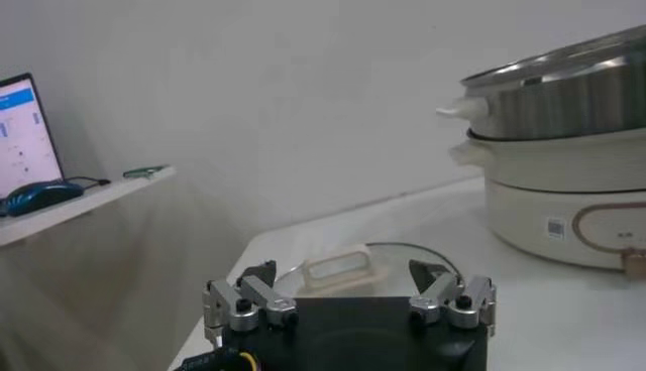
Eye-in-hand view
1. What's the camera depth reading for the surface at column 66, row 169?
approx. 79.1cm
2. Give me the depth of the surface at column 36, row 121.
approx. 68.1cm
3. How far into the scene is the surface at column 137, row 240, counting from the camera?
approx. 82.4cm
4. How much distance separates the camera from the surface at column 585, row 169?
approx. 31.3cm
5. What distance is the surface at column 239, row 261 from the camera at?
approx. 64.7cm
